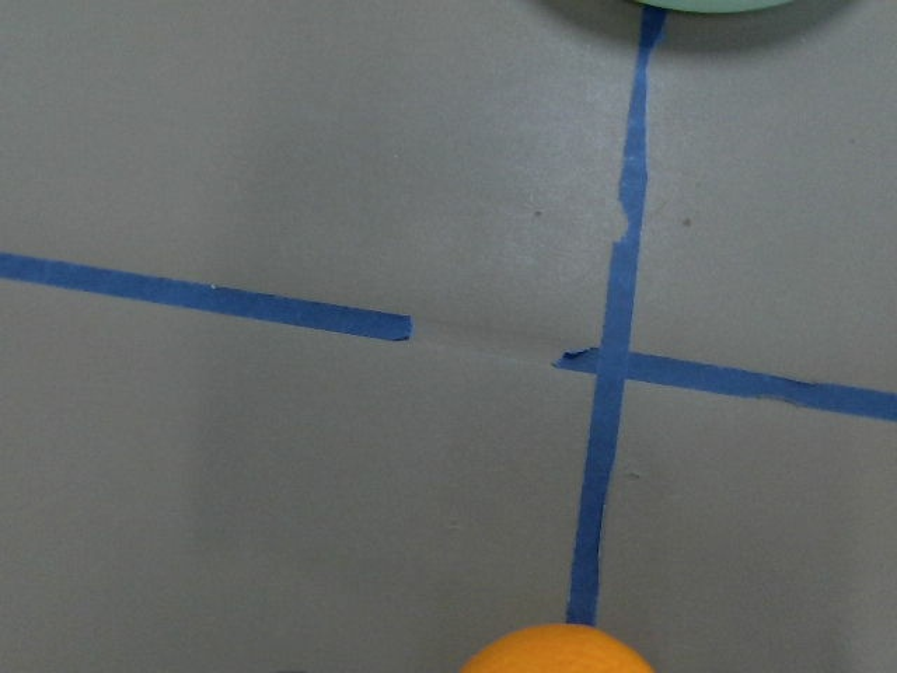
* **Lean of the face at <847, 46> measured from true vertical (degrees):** 90°
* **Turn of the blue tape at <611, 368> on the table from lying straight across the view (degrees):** 80°
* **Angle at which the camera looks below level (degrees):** 77°
